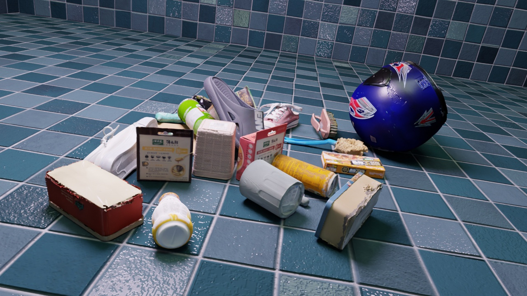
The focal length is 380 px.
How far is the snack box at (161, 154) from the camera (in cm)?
78.4
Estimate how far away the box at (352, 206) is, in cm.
70.1
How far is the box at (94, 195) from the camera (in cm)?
65.0
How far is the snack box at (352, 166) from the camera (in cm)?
97.8
